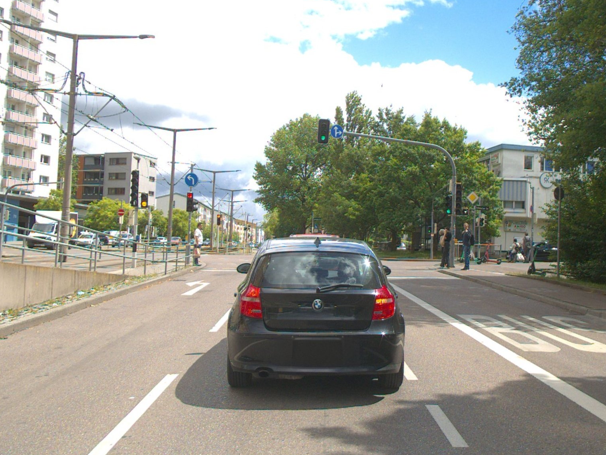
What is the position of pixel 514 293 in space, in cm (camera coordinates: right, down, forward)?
(560, 167, 1682)

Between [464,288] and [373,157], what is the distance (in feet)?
140

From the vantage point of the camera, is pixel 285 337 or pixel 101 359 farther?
pixel 101 359

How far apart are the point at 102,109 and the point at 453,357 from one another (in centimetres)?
2418

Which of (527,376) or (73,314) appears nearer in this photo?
(527,376)

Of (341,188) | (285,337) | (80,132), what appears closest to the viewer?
(285,337)

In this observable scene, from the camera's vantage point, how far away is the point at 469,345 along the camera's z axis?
8786 millimetres

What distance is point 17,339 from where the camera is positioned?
8996mm

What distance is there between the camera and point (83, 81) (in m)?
29.0

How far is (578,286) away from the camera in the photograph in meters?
17.7

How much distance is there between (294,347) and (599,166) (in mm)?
16646

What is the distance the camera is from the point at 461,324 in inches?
429

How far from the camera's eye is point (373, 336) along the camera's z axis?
18.4ft

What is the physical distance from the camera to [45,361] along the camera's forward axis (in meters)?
7.48

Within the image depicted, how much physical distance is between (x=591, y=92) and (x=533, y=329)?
571 cm

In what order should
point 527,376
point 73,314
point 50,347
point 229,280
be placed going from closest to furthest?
point 527,376
point 50,347
point 73,314
point 229,280

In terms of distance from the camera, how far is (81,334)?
31.0 ft

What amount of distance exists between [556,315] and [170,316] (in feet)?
24.0

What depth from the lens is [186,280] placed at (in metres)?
20.2

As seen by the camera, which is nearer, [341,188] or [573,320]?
[573,320]

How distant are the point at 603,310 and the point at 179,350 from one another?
8382mm

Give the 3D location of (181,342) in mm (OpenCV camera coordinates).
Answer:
(-1640, 1490, 8807)

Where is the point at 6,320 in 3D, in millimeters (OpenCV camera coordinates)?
(-4436, 1316, 9821)
